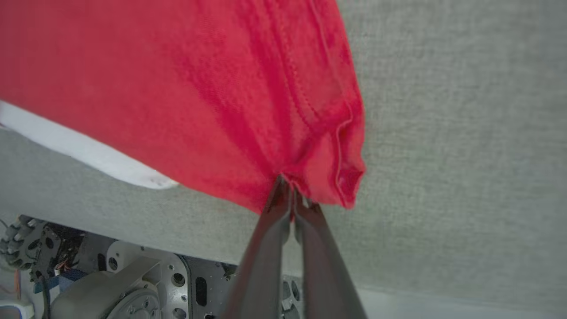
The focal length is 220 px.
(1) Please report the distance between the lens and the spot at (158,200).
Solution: 13.4 cm
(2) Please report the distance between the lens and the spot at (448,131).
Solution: 8.7 cm
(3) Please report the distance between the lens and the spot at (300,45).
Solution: 8.3 cm
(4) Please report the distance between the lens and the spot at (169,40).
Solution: 9.2 cm
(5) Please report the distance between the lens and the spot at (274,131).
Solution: 9.7 cm
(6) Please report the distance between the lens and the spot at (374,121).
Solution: 9.2 cm
